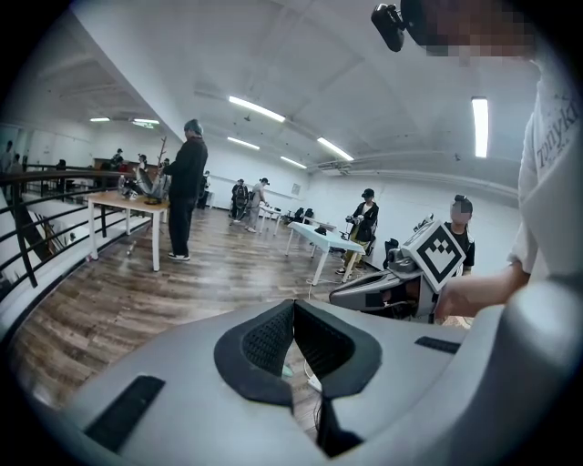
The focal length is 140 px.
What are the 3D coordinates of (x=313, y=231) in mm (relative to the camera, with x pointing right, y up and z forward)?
(372, 5, 2344)

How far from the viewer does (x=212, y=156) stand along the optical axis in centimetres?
521.0

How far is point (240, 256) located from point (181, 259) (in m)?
0.958

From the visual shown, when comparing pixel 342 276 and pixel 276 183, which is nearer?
pixel 342 276

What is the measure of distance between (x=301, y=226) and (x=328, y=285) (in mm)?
1175

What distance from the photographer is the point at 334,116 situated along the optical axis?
2.828 m

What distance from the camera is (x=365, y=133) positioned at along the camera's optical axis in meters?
3.061

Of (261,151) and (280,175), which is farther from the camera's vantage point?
(280,175)

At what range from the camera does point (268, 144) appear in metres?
5.170

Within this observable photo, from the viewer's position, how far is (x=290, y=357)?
33.63 inches

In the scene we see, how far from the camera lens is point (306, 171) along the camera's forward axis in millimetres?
6714

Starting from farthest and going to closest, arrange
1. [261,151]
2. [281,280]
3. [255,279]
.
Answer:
[261,151]
[281,280]
[255,279]

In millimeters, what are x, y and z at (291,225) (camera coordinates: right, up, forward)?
(-24, 141, 2907)

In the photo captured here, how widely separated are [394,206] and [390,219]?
42.0 cm

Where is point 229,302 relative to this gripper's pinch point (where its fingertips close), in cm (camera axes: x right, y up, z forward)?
(-64.8, -66.7, 112.8)

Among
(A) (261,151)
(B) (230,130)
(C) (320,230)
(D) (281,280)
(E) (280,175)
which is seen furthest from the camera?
(E) (280,175)

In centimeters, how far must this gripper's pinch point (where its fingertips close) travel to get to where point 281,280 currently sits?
197.4

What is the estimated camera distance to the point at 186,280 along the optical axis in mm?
1277

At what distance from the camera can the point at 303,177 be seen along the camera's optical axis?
6.757 meters

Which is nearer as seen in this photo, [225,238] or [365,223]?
[365,223]

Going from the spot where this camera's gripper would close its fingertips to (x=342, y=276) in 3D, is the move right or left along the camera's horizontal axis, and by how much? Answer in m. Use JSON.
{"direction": "right", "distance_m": 1.022}

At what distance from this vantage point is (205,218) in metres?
3.912

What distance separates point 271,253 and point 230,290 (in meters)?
1.511

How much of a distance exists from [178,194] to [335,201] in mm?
5199

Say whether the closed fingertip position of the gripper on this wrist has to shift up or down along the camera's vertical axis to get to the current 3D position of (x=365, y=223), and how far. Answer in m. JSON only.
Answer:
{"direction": "up", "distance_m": 0.220}

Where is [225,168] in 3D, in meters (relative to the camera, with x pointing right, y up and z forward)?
(-3.029, 2.875, 5.585)

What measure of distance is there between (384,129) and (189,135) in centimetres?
408.8
